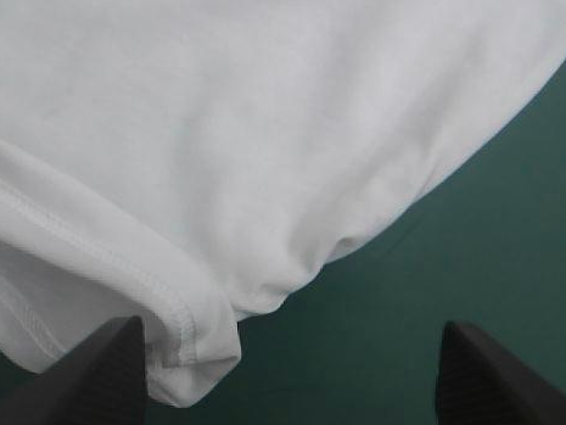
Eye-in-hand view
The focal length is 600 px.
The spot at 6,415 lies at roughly 0.08 m from the camera.
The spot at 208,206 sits 0.23 m from the camera.
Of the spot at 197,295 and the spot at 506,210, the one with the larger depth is the spot at 506,210.
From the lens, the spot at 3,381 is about 0.23 m away.
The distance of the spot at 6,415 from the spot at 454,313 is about 0.19 m.
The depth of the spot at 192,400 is 0.21 m.
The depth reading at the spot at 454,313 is 0.24 m.
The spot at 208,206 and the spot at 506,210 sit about 0.12 m from each other.
